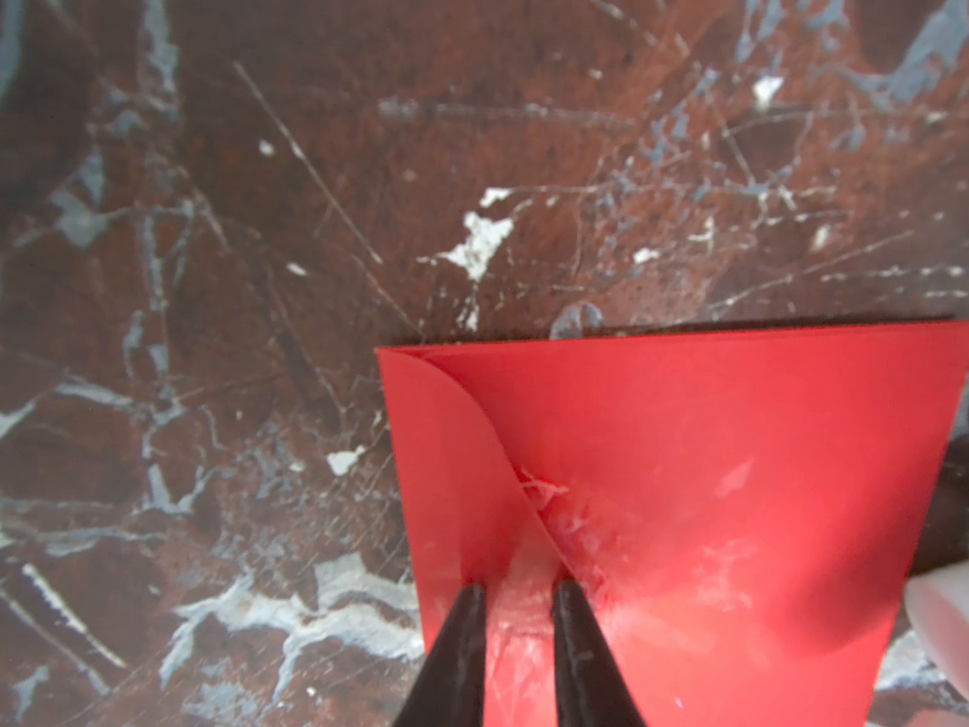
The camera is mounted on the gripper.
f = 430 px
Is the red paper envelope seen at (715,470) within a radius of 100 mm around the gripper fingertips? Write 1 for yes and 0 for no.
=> 1
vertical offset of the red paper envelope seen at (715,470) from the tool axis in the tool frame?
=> up 31 mm
